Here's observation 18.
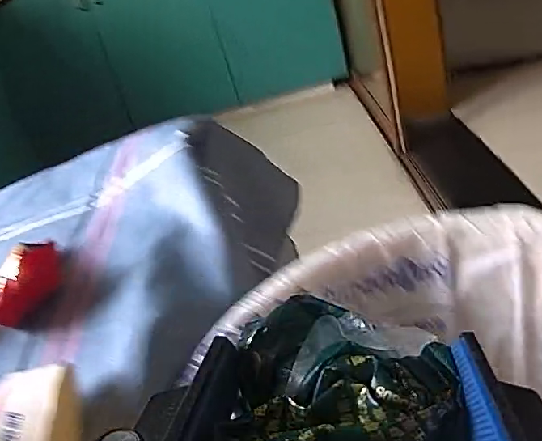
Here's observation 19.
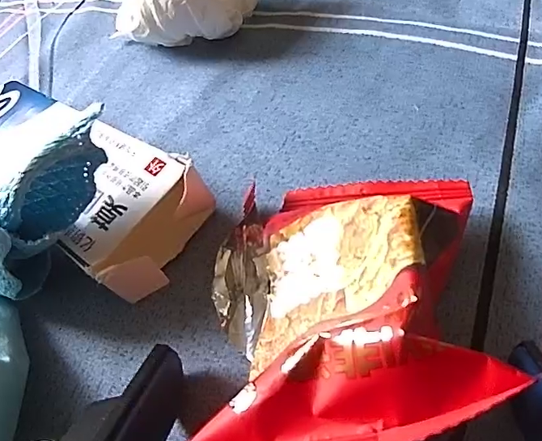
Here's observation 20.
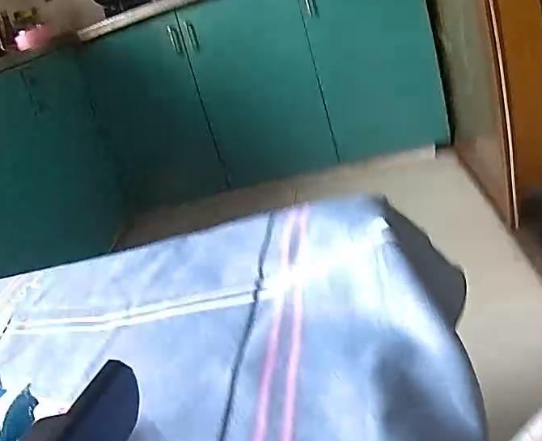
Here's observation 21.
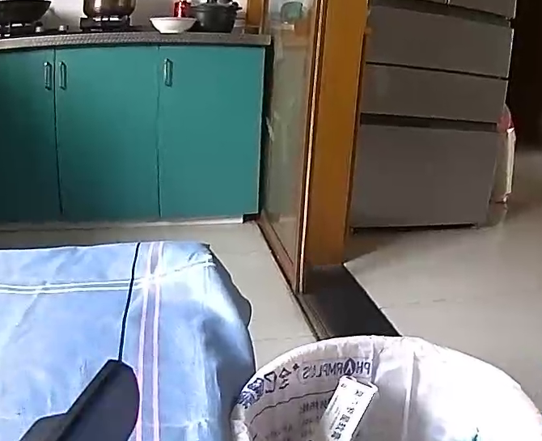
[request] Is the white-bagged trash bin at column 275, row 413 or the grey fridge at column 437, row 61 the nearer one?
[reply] The white-bagged trash bin.
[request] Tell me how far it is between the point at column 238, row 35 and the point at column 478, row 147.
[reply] Approximately 113.9 centimetres.
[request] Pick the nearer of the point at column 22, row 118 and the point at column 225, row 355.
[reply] The point at column 225, row 355.
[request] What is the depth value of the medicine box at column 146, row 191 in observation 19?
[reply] Approximately 13.5 centimetres.
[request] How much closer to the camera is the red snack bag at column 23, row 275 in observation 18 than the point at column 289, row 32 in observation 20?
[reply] 132.3 centimetres.
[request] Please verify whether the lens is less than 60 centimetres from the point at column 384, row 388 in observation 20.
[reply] Yes.
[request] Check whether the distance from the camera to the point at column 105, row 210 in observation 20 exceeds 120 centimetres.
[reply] Yes.
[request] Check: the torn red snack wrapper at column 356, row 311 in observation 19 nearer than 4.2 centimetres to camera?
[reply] No.
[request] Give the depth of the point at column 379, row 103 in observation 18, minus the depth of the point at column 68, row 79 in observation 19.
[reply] 120.8 centimetres.
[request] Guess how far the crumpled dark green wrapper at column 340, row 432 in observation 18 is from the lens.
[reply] Approximately 9.0 centimetres.
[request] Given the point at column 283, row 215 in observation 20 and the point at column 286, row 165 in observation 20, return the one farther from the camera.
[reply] The point at column 286, row 165 in observation 20.
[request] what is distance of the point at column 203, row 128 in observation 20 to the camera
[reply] Approximately 178.4 centimetres.
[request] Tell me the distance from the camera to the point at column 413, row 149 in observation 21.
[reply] Approximately 198.2 centimetres.
